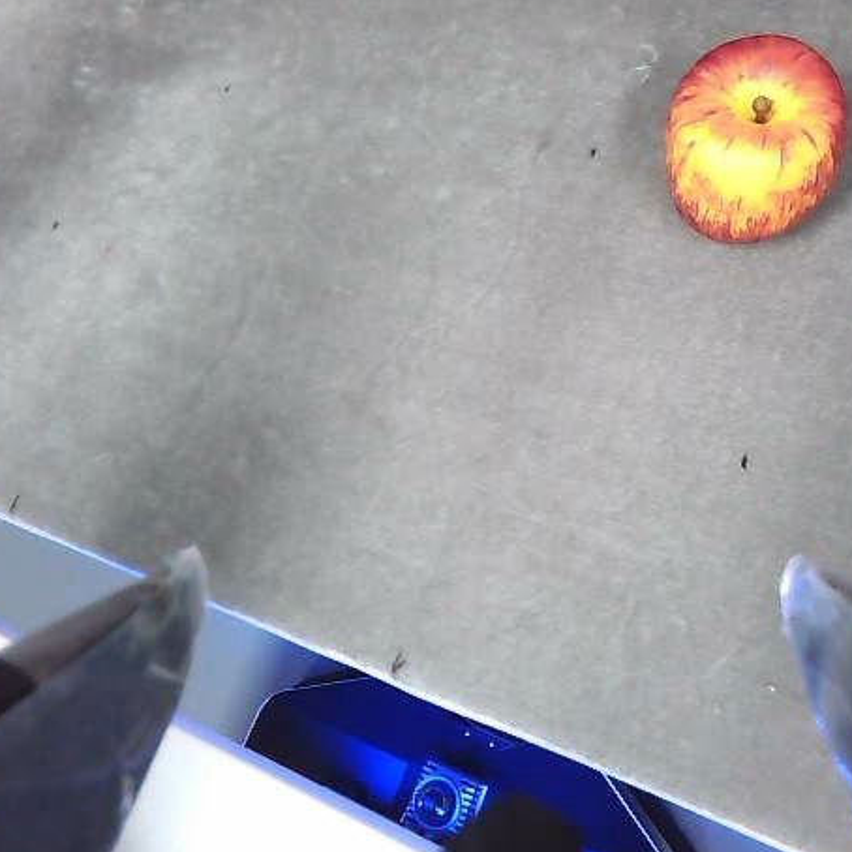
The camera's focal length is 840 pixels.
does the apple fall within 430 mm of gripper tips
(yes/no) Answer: Yes.
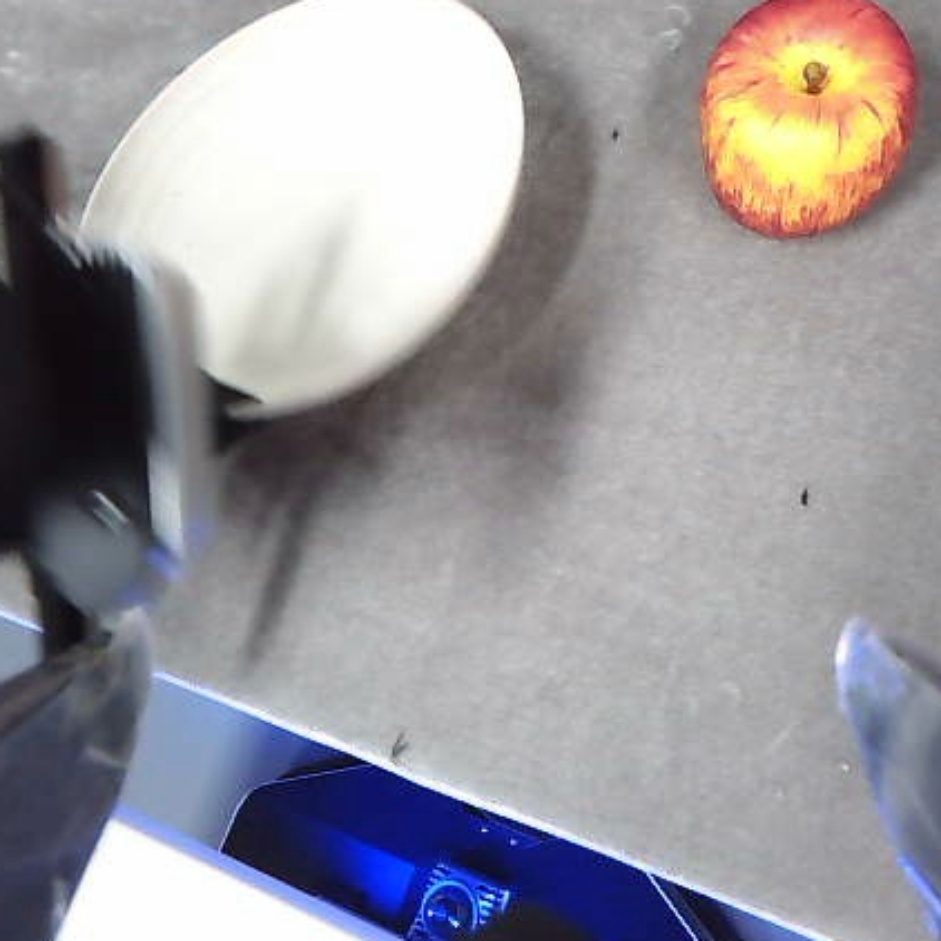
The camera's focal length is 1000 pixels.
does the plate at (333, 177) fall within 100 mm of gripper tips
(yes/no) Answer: No.
